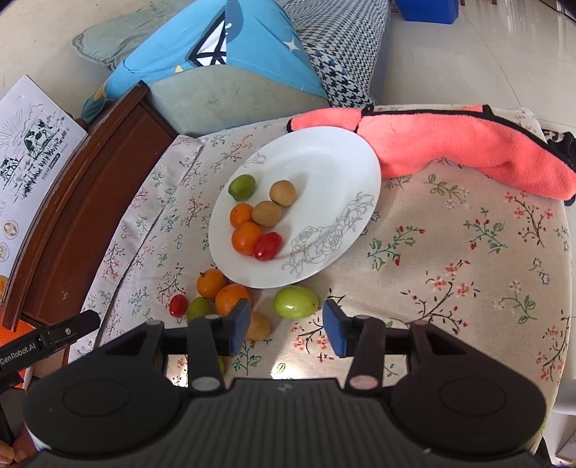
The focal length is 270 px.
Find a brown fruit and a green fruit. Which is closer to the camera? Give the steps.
Brown fruit: at (266, 213), depth ≈ 26.5 cm
Green fruit: at (295, 302), depth ≈ 20.6 cm
Comparison: 20.6 < 26.5
Answer: green fruit
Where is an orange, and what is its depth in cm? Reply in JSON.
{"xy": [237, 289], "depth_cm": 23.9}
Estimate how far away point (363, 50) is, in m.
0.573
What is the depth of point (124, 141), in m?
0.405
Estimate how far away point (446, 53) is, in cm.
80.8
